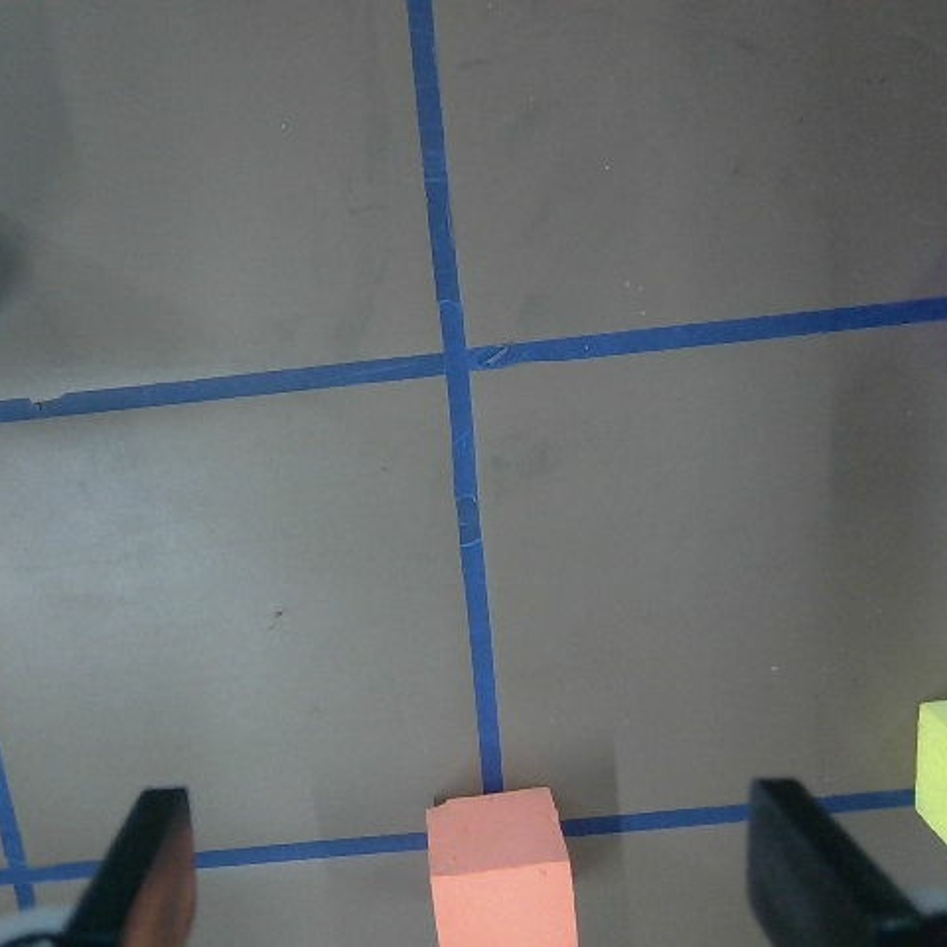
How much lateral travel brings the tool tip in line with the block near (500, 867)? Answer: right 3.2 centimetres
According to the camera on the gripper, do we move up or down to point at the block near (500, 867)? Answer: down
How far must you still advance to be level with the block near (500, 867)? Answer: 22.3 centimetres
